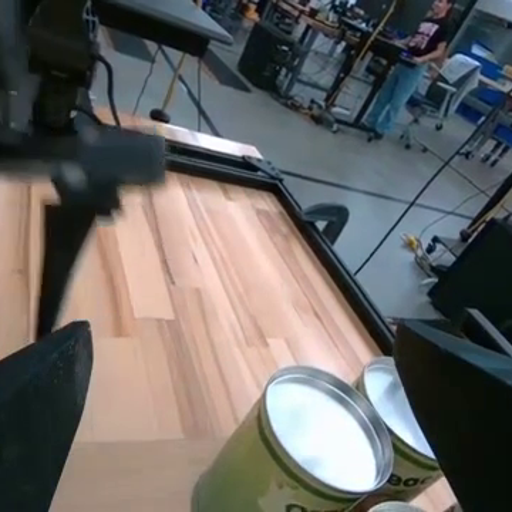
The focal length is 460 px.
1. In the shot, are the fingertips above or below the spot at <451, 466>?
Above
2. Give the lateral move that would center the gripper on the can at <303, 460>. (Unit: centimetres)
Right: 3.0 centimetres
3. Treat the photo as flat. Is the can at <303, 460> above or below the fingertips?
Below
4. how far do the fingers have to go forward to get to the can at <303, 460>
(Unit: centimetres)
Approx. 5.8 centimetres
